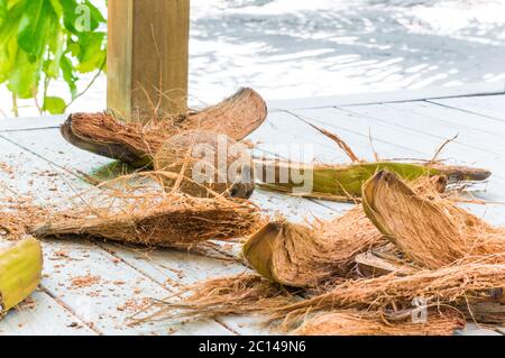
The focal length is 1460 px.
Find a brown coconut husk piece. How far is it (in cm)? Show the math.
Position in the image: (157, 222)
Edges: (27, 229), (260, 218)
Size in the image = √((260 - 27)² + (229 - 218)²) = 233 px
Real size ≈ 25.0 cm
Depth = focal length · real size / size in the image = 1460 · 25.0 / 233 = 156.7 cm
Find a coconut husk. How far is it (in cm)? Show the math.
Position in the image: (351, 177)
Edges: (259, 180), (488, 173)
Size in the image = √((488 - 259)² + (180 - 173)²) = 229 px
Real size ≈ 27.9 cm
Depth = focal length · real size / size in the image = 1460 · 27.9 / 229 = 177.9 cm
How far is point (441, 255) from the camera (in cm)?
146.7
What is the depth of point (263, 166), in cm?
180.7
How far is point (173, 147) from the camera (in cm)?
169.7
